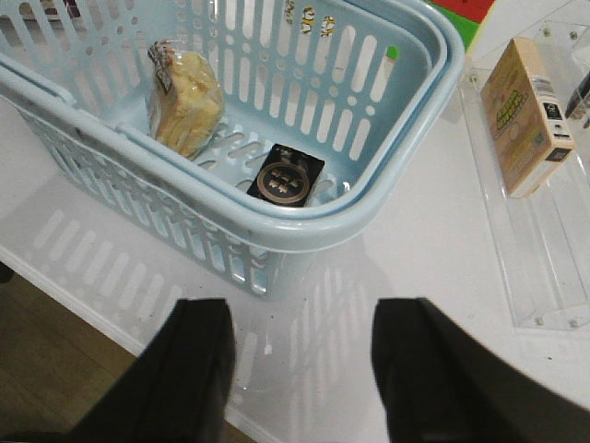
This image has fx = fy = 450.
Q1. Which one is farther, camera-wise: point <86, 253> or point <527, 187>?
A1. point <527, 187>

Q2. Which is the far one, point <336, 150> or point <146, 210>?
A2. point <336, 150>

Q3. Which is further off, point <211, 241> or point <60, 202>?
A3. point <60, 202>

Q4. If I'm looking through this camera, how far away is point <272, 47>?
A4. 0.414 meters

